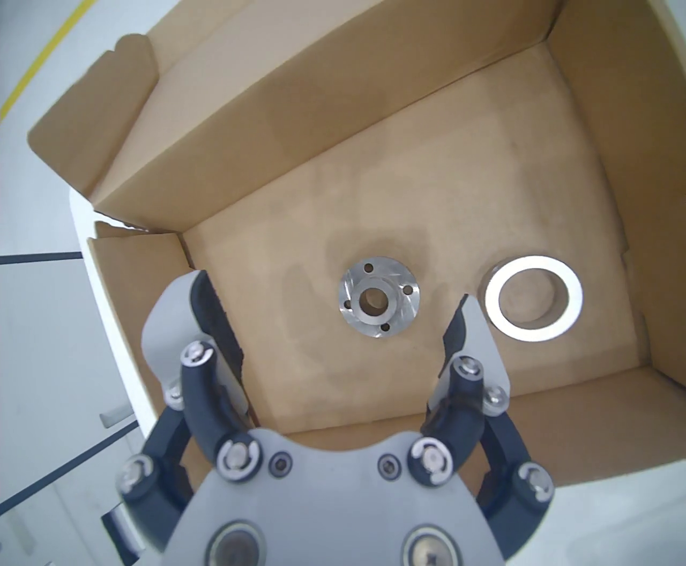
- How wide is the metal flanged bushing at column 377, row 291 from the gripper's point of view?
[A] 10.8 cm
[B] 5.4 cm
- [B]
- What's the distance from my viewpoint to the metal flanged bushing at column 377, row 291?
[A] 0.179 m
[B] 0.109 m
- [A]
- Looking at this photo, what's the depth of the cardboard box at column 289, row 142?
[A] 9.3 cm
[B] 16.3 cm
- [B]
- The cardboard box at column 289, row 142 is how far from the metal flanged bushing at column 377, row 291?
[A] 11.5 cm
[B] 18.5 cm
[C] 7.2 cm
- [A]
